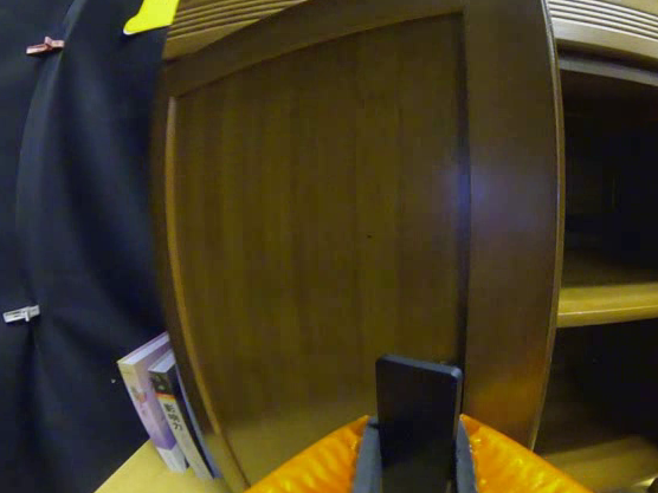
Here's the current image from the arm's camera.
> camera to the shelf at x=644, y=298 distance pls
About 249 mm.
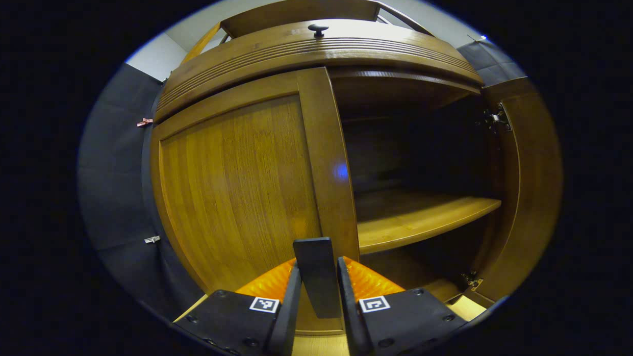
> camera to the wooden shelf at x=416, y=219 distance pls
About 200 mm.
